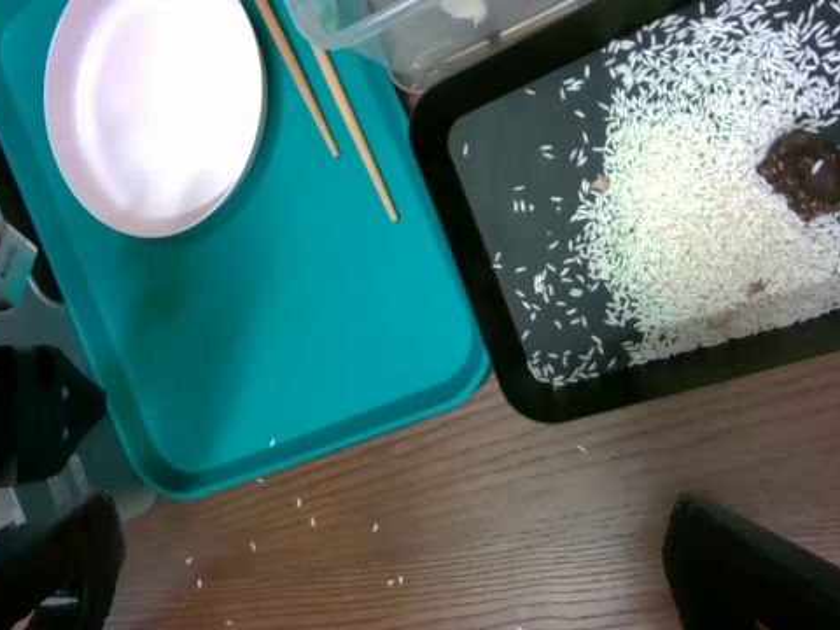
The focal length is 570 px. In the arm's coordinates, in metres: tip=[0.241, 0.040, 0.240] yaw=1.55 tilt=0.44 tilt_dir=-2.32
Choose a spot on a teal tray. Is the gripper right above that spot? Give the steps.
Teal tray: pixel (277, 326)
Where the gripper would land: (537, 317)
Error right in the image: about -0.173 m
Error up in the image: about -0.017 m
Image right, in the arm's axes = (cos(yaw), sin(yaw)) = (cos(1.55), sin(1.55)) = (0.021, 1.000)
Image up, in the arm's axes = (-sin(yaw), cos(yaw)) = (-1.000, 0.021)
Move = error right * image right + error up * image up = -0.173 * (0.021, 1.000) + (-0.017) * (-1.000, 0.021) = (0.013, -0.173) m
New position = tip + move = (0.241, 0.040) + (0.013, -0.173) = (0.254, -0.133) m
Distance to move = sqrt(0.013^2 + (-0.173)^2) = 0.173 m
Lined up (within 0.02 m)? 0.173 >= 0.02, so no
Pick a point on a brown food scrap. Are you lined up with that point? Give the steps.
Brown food scrap: pixel (818, 189)
Where the gripper would land: (537, 317)
Error right in the image: about 0.125 m
Error up in the image: about 0.069 m
Image right, in the arm's axes = (cos(yaw), sin(yaw)) = (cos(1.55), sin(1.55)) = (0.021, 1.000)
Image up, in the arm's axes = (-sin(yaw), cos(yaw)) = (-1.000, 0.021)
Move = error right * image right + error up * image up = 0.125 * (0.021, 1.000) + 0.069 * (-1.000, 0.021) = (-0.066, 0.126) m
New position = tip + move = (0.241, 0.040) + (-0.066, 0.126) = (0.175, 0.166) m
Distance to move = sqrt((-0.066)^2 + 0.126^2) = 0.142 m
Lined up (within 0.02 m)? 0.142 >= 0.02, so no
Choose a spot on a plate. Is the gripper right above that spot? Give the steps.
Plate: pixel (156, 90)
Where the gripper would land: (537, 317)
Error right in the image: about -0.265 m
Error up in the image: about 0.146 m
Image right, in the arm's axes = (cos(yaw), sin(yaw)) = (cos(1.55), sin(1.55)) = (0.021, 1.000)
Image up, in the arm's axes = (-sin(yaw), cos(yaw)) = (-1.000, 0.021)
Move = error right * image right + error up * image up = -0.265 * (0.021, 1.000) + 0.146 * (-1.000, 0.021) = (-0.152, -0.262) m
New position = tip + move = (0.241, 0.040) + (-0.152, -0.262) = (0.089, -0.222) m
Distance to move = sqrt((-0.152)^2 + (-0.262)^2) = 0.303 m
Lined up (within 0.02 m)? 0.303 >= 0.02, so no
